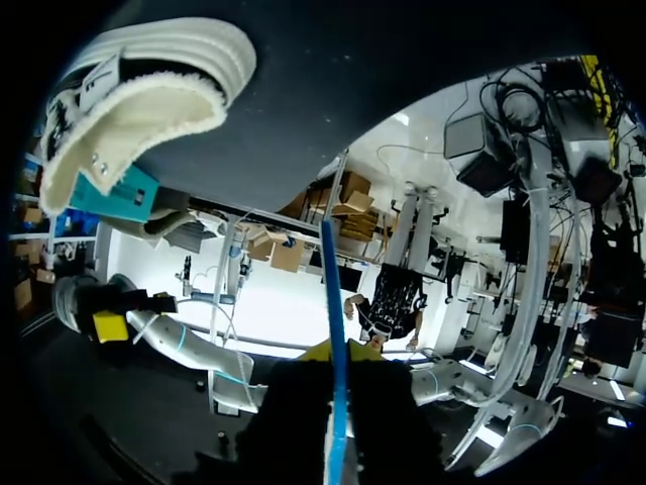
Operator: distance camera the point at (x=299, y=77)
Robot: Approximately 0.10 m.
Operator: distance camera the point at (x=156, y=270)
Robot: Approximately 2.54 m.
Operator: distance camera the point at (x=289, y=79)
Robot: Approximately 0.10 m.
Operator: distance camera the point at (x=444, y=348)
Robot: Approximately 4.15 m.
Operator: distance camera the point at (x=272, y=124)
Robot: Approximately 0.17 m.
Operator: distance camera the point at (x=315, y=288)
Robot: Approximately 3.41 m.
